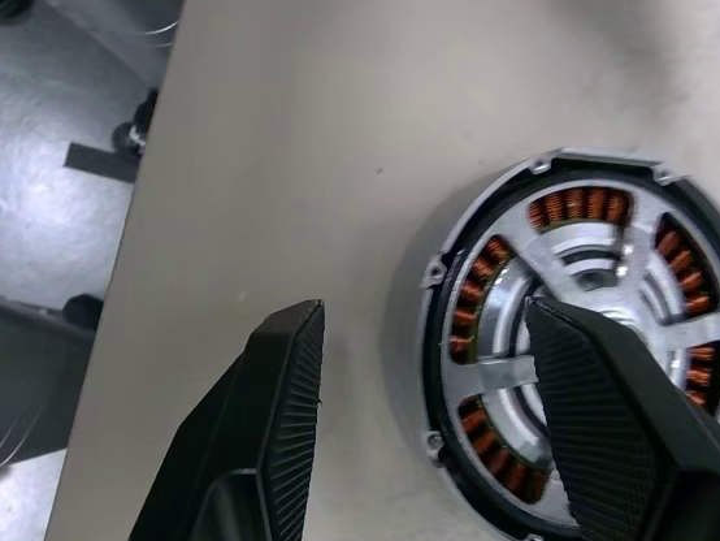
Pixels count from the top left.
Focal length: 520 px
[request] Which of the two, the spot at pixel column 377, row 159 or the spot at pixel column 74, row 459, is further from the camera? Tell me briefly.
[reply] Probably the spot at pixel column 377, row 159.
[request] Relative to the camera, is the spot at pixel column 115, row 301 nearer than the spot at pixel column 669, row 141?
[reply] Yes
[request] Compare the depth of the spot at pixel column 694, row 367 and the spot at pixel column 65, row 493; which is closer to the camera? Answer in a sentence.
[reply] It looks like the spot at pixel column 65, row 493 is nearer.
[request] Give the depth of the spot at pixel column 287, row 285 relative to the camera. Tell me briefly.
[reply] Depth: 12.1 centimetres.
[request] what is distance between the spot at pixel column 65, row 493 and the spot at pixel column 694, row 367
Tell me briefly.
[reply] Close to 14.4 centimetres.
